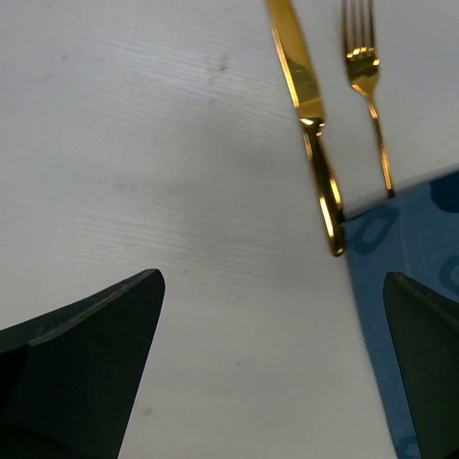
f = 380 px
What lateral offset separates the gold fork from the gripper's fingertips?
Answer:
Right 0.056 m.
What lateral offset separates the gold knife from the gripper's fingertips?
Answer:
Right 0.014 m.
Along the line the hand is pointing, how far ahead of the fingertips does the gold knife lie?
Answer:
0.158 m.
Estimate how far from the lens the gold fork is.
Answer:
0.251 m.
